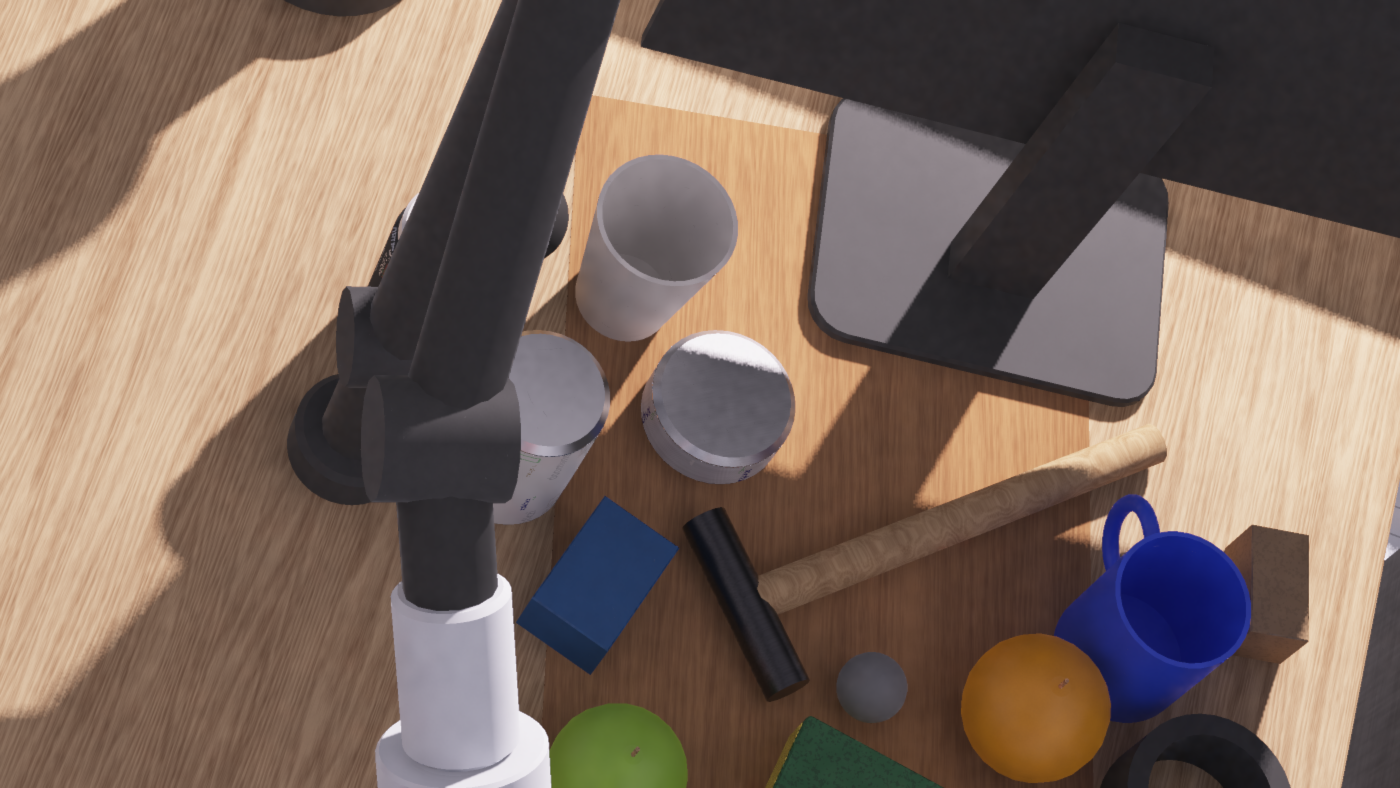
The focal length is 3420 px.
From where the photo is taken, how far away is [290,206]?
1.964m

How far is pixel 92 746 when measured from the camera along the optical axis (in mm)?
1806

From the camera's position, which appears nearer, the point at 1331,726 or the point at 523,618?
the point at 523,618

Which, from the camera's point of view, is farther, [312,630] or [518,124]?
[312,630]

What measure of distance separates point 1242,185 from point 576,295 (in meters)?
0.389

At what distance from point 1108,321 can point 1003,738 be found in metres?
0.307

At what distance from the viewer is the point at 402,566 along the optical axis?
4.711ft

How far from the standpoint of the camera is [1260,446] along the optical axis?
2.075 m

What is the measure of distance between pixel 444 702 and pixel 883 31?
0.573 m

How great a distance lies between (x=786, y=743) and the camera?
1.908 metres

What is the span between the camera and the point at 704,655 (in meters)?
1.921

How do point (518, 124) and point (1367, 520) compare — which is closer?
point (518, 124)

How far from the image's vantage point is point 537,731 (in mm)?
1487

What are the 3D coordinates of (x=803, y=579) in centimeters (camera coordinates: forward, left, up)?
(192.8, -5.8, -10.5)

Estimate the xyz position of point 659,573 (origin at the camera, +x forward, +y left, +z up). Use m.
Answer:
(1.888, 0.022, -0.099)

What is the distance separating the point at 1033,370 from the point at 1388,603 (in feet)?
2.037

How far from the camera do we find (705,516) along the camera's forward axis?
6.321 feet
